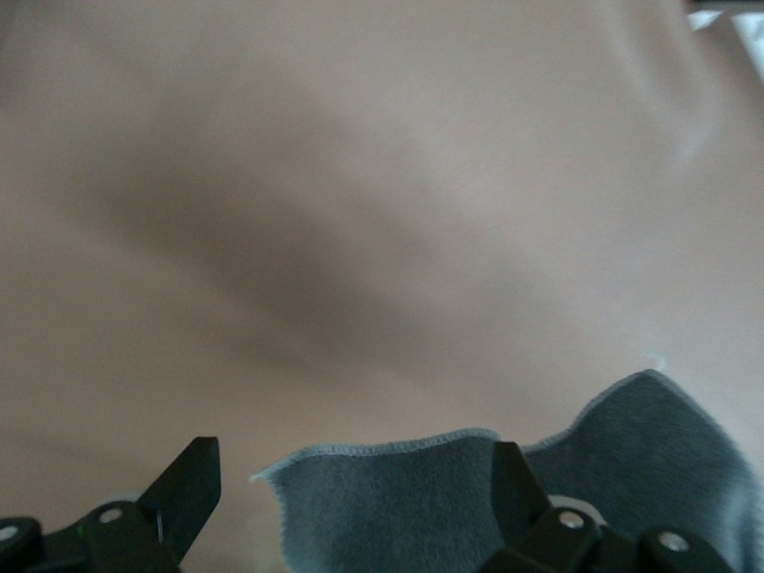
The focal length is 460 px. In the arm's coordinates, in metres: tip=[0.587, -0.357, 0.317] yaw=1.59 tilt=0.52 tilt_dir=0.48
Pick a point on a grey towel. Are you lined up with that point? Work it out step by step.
Grey towel: pixel (401, 506)
Where the gripper would land: (286, 188)
Gap right in the picture ≈ 0.016 m
Gap up in the picture ≈ -0.024 m
Picture right, in the arm's axes = (cos(yaw), sin(yaw)) = (cos(1.59), sin(1.59)) = (-0.019, 1.000)
Picture up, in the arm's axes = (-sin(yaw), cos(yaw)) = (-1.000, -0.019)
Move = gap right × picture right + gap up × picture up = 0.016 × (-0.019, 1.000) + (-0.024) × (-1.000, -0.019) = (0.024, 0.016) m
Goal = tip + move = (0.587, -0.357) + (0.024, 0.016) = (0.611, -0.341) m
Length of the move = √(0.024² + 0.016²) = 0.029 m
Lined up (within 0.02 m)? 0.029 ≥ 0.02, so no
